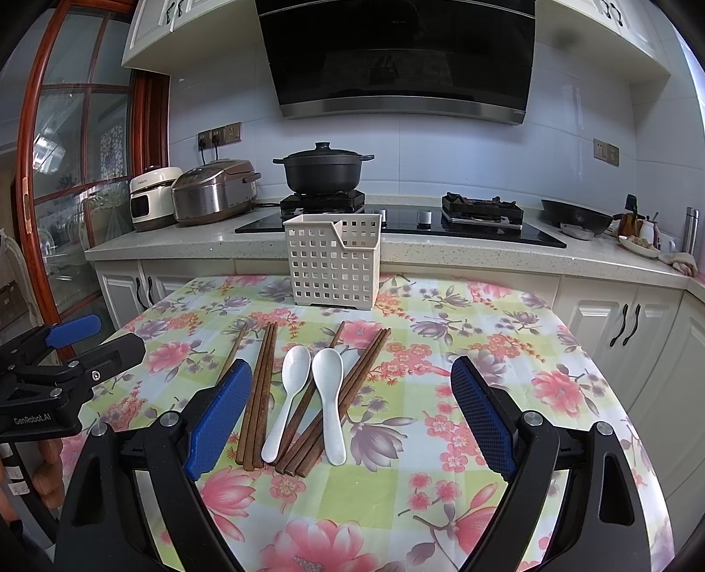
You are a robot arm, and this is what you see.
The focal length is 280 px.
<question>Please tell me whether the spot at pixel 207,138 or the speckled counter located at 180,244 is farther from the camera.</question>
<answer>The spot at pixel 207,138 is further.</answer>
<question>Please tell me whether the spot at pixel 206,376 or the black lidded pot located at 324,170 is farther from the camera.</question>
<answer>The black lidded pot located at 324,170 is further.</answer>
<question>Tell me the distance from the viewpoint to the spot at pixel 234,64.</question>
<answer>887mm.</answer>
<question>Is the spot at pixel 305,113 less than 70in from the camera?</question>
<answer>yes</answer>
